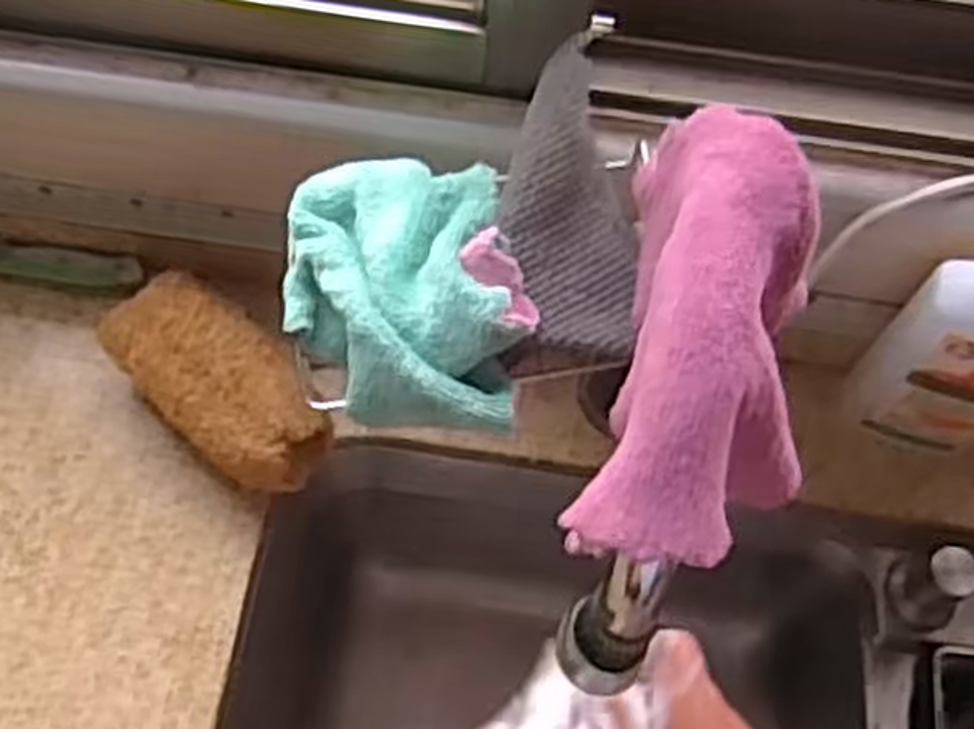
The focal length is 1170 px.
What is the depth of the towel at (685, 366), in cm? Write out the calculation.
Edge pixels: (768, 116), (670, 563)
True size ≈ 16.0 cm
Size in pixels = √((768 - 670)² + (563 - 116)²) = 458 px
Depth = focal length · true size / size in pixels = 1170 · 16.0 / 458 = 40.9 cm
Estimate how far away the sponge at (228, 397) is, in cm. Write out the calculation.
Edge pixels: (117, 304), (304, 483)
True size ≈ 15.5 cm
Size in pixels = √((304 - 117)² + (483 - 304)²) = 259 px
Depth = focal length · true size / size in pixels = 1170 · 15.5 / 259 = 70.0 cm
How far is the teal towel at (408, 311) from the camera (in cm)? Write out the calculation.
Edge pixels: (408, 157), (408, 429)
True size ≈ 12.1 cm
Size in pixels = 429 - 157 = 272 px
Depth = focal length · true size / size in pixels = 1170 · 12.1 / 272 = 52.0 cm
